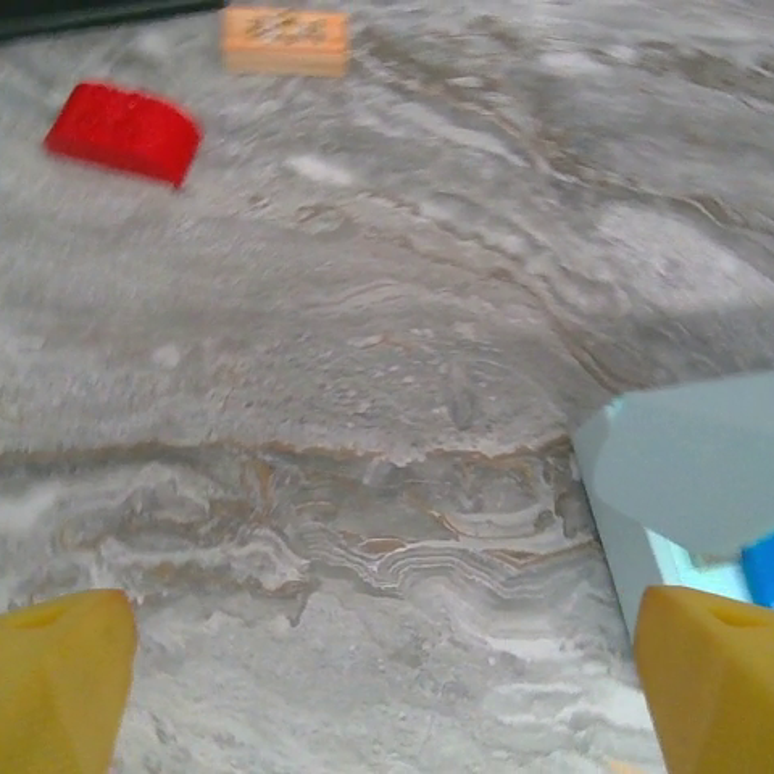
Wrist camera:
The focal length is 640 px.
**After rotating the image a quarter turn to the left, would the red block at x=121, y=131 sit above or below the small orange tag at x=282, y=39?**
below

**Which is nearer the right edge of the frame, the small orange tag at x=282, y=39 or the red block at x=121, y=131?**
the small orange tag

